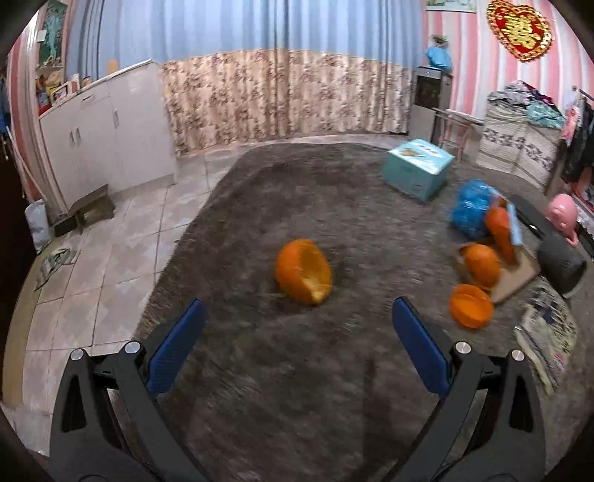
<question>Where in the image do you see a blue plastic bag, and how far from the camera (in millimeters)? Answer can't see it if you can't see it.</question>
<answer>x=470, y=212, 195 mm</answer>
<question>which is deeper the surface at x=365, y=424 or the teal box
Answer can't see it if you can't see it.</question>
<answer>The teal box</answer>
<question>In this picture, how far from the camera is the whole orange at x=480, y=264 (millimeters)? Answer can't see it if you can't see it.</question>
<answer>152 mm</answer>
